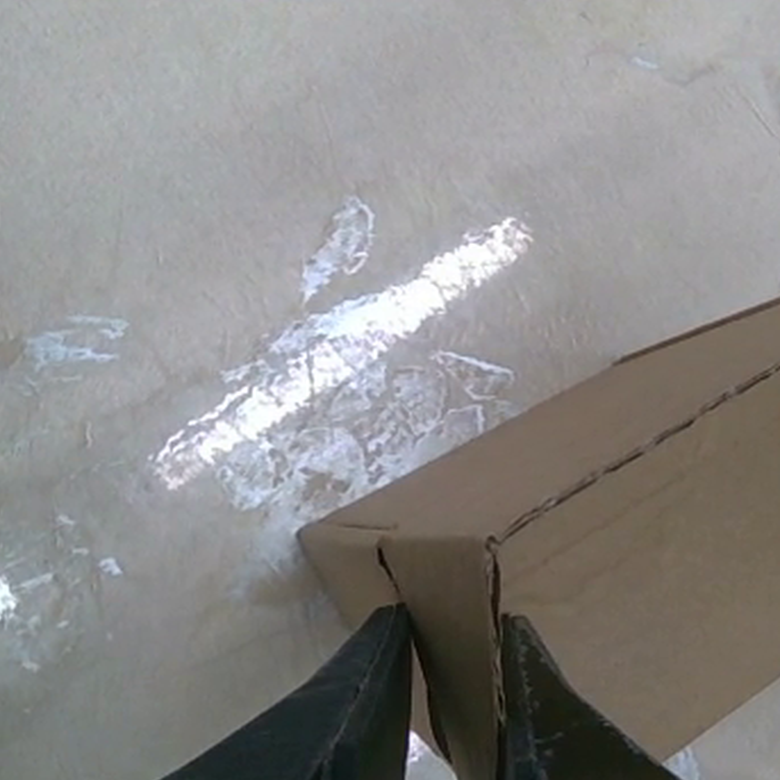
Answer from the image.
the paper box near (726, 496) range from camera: 6 inches.
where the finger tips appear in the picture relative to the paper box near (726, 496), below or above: Below.
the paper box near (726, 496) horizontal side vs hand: Right.
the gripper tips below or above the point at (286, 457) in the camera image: Below.
